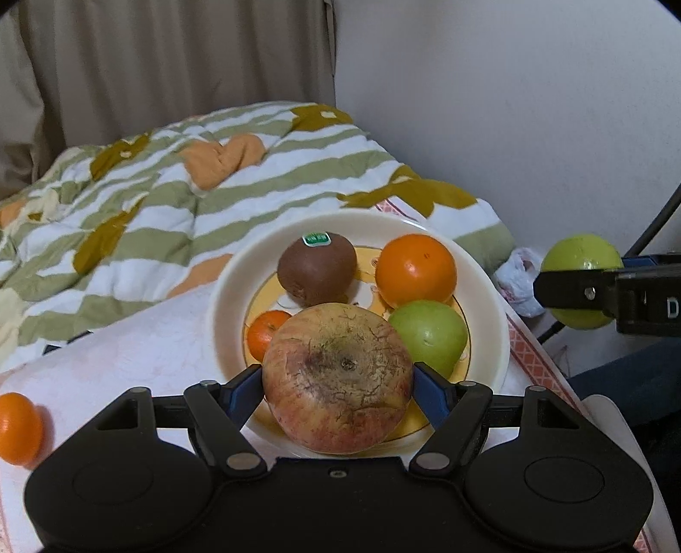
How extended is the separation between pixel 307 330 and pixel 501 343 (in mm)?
132

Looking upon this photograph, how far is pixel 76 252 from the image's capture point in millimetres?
500

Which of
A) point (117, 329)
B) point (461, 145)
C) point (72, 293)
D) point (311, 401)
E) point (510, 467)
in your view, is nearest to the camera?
point (510, 467)

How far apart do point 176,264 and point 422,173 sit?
0.727 meters

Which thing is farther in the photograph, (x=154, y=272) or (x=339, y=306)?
(x=154, y=272)

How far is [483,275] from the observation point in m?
0.224

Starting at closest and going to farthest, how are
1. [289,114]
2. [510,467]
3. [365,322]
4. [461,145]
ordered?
[510,467], [365,322], [461,145], [289,114]

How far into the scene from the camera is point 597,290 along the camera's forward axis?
4.04 inches

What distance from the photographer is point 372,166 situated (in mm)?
701

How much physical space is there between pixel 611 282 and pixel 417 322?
0.105 m

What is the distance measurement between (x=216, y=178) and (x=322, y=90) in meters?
0.730

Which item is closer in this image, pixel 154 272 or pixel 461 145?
pixel 154 272

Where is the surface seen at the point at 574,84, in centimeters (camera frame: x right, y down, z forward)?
(42.9, -36.6, 39.4)

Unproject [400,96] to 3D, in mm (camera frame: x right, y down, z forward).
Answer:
(178, -542, 844)

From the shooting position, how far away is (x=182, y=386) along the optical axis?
7.49 inches

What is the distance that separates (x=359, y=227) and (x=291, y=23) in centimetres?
118.2

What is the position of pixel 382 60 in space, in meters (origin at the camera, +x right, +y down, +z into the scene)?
(0.129, -0.674, 0.828)

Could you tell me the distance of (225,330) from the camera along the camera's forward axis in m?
0.196

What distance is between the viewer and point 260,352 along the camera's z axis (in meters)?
0.187

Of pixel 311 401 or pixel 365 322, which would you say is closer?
pixel 311 401

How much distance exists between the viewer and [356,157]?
722 millimetres

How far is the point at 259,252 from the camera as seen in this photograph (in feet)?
0.771
